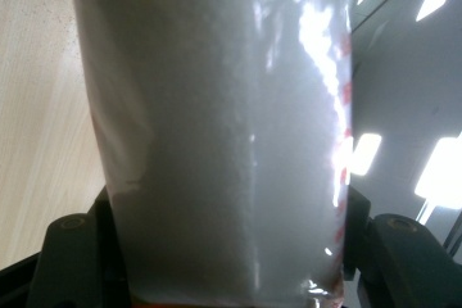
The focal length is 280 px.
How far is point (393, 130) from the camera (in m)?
2.116
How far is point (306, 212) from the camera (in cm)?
6.6
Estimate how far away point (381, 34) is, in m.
2.358
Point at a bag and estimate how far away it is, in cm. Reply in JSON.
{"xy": [222, 148], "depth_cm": 5.8}
